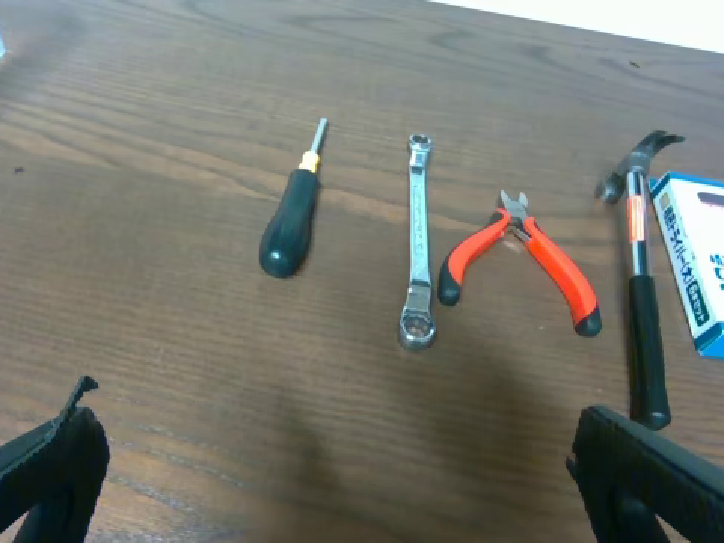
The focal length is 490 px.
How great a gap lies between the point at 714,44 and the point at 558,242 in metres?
0.40

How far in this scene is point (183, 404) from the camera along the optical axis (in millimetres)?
210

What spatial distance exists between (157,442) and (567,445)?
0.588 ft

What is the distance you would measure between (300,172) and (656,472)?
25.2 centimetres

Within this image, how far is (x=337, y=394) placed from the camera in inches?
8.81

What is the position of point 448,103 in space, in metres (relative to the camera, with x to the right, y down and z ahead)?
(0.069, -0.136, 0.397)

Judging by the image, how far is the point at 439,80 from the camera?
41.8 cm

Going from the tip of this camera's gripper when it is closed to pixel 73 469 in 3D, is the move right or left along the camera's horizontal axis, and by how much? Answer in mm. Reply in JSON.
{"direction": "left", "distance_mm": 45}

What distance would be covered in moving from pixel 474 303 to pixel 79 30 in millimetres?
393

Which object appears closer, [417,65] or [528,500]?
[528,500]

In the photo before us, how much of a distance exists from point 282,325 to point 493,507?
4.86 inches

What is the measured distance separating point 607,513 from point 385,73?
39.0cm

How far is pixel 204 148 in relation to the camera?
321mm

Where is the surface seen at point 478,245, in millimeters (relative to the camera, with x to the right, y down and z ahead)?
(67, -15, 284)

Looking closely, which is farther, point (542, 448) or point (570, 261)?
point (570, 261)

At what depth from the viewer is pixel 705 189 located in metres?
0.33

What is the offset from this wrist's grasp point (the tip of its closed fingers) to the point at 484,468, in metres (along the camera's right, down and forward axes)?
(0.058, 0.050, 0.117)

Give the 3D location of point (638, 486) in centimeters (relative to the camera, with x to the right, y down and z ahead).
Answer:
(4.2, 3.3, 7.7)

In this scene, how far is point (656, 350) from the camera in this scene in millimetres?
248

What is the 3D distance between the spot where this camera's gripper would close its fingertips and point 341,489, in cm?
11.6

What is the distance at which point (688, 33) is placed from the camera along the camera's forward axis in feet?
1.73

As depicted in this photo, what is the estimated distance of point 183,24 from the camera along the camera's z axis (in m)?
0.42

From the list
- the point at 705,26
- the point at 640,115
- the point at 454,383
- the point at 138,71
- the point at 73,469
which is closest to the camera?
the point at 73,469

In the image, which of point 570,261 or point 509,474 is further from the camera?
point 570,261

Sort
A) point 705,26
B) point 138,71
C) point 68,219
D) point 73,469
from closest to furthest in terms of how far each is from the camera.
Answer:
point 73,469 < point 68,219 < point 138,71 < point 705,26

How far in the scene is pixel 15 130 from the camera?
0.31 m

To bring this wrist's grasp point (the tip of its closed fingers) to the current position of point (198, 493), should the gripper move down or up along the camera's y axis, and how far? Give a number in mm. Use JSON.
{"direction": "down", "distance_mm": 53}
